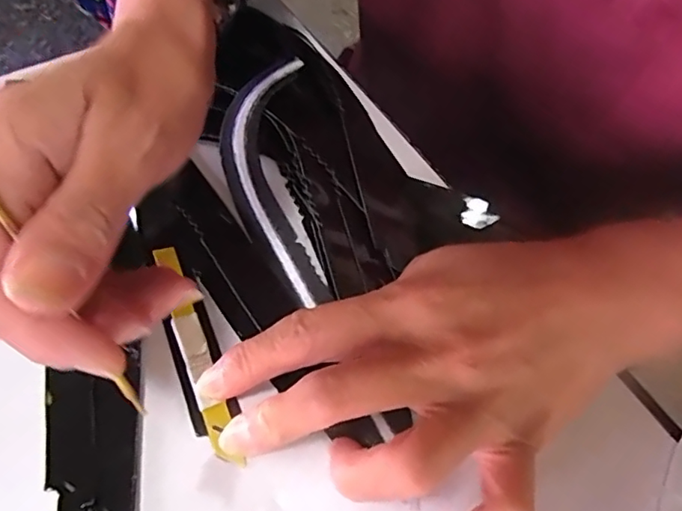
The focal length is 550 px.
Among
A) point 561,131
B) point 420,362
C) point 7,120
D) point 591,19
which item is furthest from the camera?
point 561,131

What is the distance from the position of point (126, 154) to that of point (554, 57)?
0.208 m

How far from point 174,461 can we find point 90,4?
0.217 metres

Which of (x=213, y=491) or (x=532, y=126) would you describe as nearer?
(x=213, y=491)

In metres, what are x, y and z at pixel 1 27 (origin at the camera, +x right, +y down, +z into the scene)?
(-0.198, -0.133, 0.320)

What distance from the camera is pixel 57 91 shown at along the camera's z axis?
15.1 centimetres

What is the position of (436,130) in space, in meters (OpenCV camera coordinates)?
(0.059, -0.077, 0.339)

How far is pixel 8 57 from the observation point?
30.5cm

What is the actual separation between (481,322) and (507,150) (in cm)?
16.5

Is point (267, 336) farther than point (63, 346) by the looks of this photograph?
Yes

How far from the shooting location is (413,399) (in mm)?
171

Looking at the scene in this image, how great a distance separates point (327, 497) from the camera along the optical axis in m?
0.190

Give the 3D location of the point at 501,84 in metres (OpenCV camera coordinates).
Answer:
(0.086, -0.091, 0.293)

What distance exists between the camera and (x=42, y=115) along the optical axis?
14.8cm

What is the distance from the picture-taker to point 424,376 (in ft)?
0.559

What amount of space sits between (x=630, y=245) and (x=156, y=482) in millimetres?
188

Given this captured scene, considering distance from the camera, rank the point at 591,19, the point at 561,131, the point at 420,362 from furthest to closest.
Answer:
the point at 561,131 → the point at 591,19 → the point at 420,362

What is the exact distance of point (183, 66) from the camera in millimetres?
181

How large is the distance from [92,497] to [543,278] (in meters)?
0.171

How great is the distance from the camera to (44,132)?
148mm

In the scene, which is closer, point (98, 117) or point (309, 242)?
point (98, 117)

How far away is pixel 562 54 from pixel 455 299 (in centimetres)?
15.1

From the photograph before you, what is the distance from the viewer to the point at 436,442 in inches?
6.31
